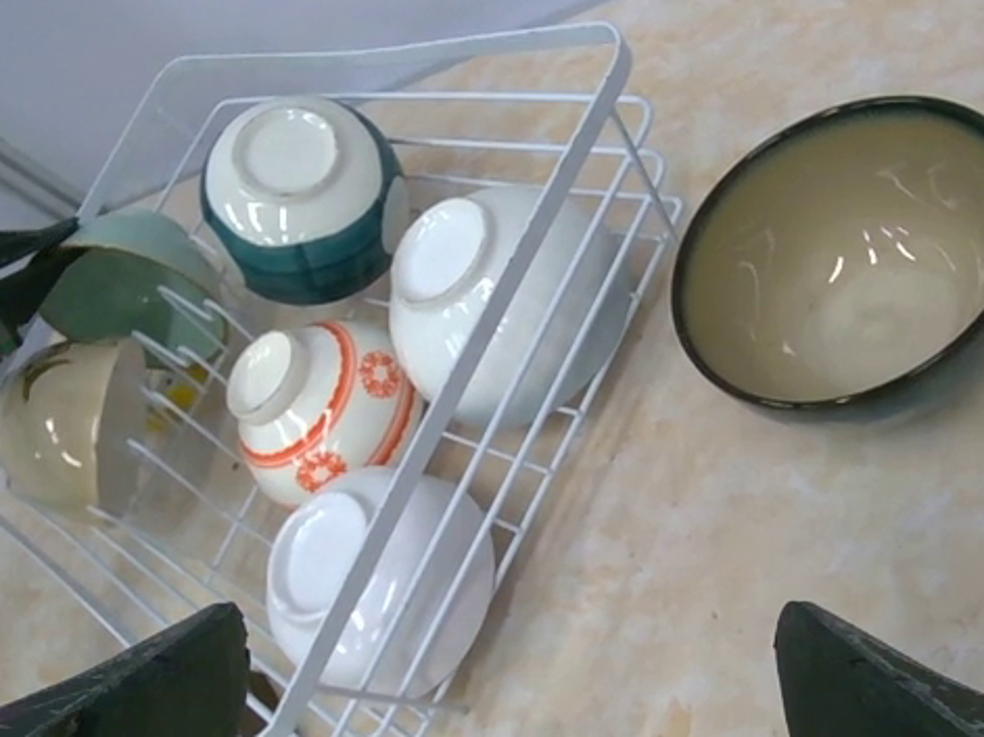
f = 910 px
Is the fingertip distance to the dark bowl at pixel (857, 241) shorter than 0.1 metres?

Nope

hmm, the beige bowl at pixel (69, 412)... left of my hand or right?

Relative to the gripper, the beige bowl at pixel (69, 412) is on the left.

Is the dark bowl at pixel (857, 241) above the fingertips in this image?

Yep.

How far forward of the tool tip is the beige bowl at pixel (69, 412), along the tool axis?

In the gripper's forward direction, the gap from the tips to the beige bowl at pixel (69, 412) measures 0.269 metres.

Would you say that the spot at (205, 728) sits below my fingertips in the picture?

Yep.

